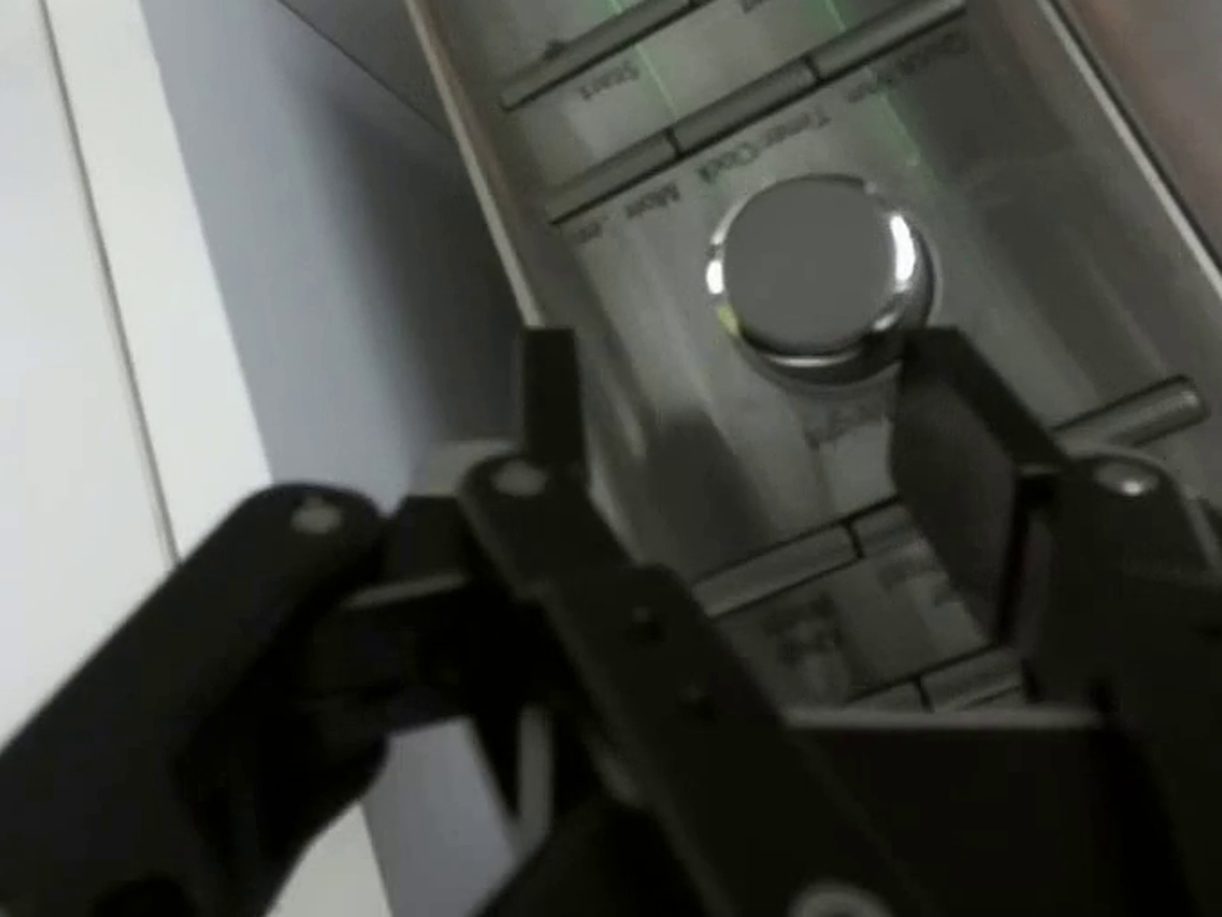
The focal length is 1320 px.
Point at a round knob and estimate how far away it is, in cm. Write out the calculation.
Pixel: (820, 278)
Opposite edges: (747, 351), (892, 206)
Apparent size = sqrt((892 - 747)**2 + (351 - 206)**2) = 205 px
True size ~ 2.7 cm
Depth = focal length * true size / apparent size = 1320 * 2.7 / 205 = 17.4 cm
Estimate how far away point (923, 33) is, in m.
0.193
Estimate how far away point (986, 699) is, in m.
0.167
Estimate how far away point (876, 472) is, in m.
0.180
